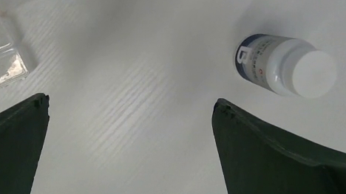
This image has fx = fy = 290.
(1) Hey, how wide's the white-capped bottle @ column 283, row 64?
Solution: 4.8cm
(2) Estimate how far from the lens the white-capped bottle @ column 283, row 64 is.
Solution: 22.7cm
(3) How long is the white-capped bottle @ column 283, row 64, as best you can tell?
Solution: 9.1cm
